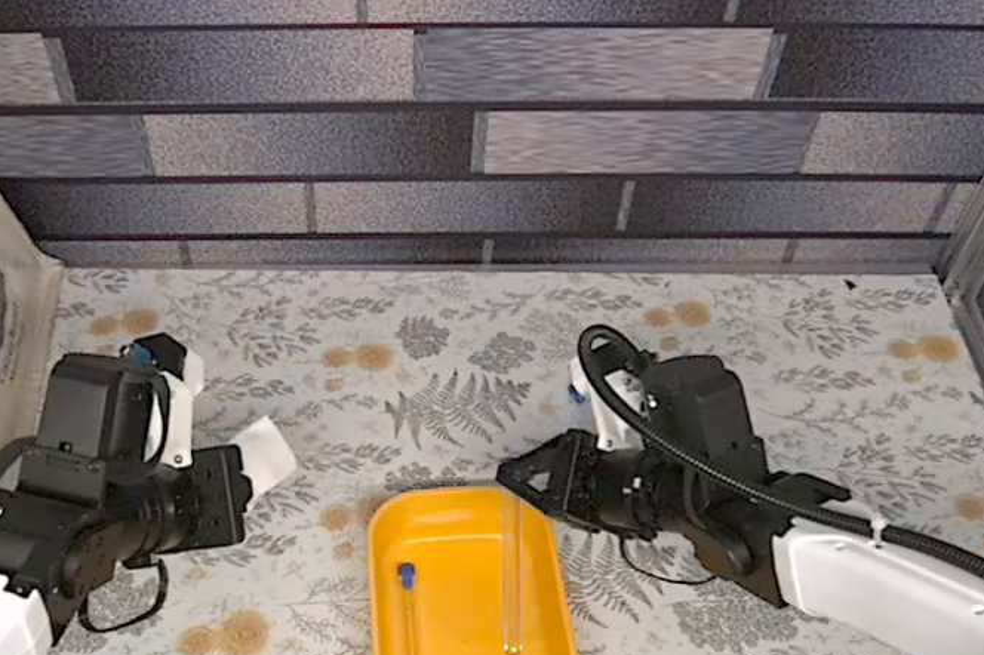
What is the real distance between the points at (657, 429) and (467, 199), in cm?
53.8
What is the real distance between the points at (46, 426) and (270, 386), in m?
0.531
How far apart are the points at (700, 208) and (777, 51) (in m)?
0.203
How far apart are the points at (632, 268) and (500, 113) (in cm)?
26.2
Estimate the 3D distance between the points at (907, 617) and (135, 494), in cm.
44.2
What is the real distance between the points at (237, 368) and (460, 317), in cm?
25.1
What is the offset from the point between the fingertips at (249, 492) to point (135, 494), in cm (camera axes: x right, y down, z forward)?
-4.9, -1.7, -15.4
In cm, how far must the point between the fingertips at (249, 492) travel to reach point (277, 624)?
20.2
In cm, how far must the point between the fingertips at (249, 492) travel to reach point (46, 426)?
23.2
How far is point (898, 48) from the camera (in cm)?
106.3
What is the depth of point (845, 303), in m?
1.214
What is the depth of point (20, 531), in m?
0.551
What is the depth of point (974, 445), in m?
1.083
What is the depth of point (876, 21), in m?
1.043
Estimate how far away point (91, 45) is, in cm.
105.2
